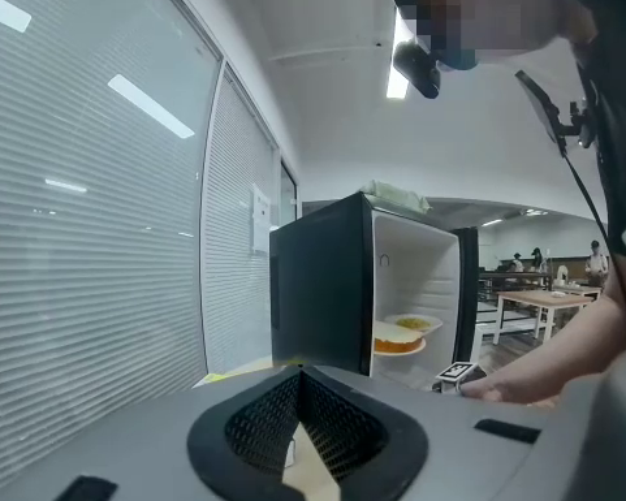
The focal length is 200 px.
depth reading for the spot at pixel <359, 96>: 8.2 ft
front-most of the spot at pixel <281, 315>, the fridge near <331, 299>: the fridge near <331, 299>
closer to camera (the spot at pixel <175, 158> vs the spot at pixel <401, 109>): the spot at pixel <175, 158>
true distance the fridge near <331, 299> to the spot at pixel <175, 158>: 2.6 ft
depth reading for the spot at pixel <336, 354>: 0.9 ft
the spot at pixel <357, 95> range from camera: 8.2 ft
